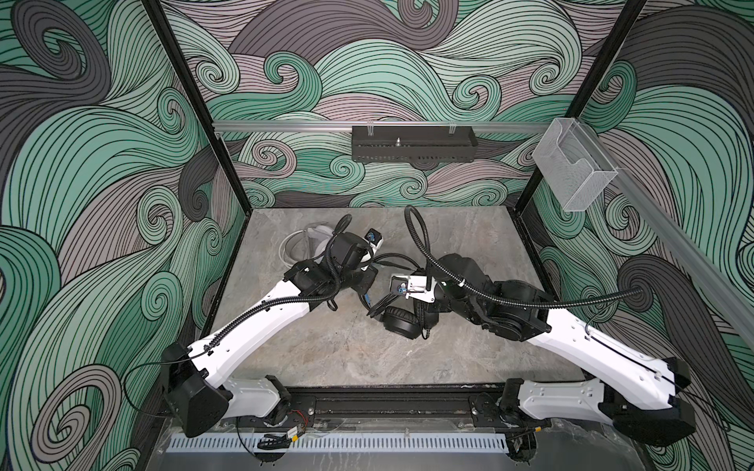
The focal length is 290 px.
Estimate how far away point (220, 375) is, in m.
0.409
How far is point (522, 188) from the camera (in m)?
1.219
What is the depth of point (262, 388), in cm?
59.4
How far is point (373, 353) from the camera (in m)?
0.852
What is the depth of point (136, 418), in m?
0.679
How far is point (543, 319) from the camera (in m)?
0.415
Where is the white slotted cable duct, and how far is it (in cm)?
(340, 443), 71.0 cm
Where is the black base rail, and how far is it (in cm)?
(311, 407), 74.8 cm
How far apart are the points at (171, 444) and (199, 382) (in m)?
0.524
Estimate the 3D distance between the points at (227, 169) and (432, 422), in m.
1.077
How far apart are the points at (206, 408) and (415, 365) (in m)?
0.576
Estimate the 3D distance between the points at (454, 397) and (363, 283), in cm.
42.8
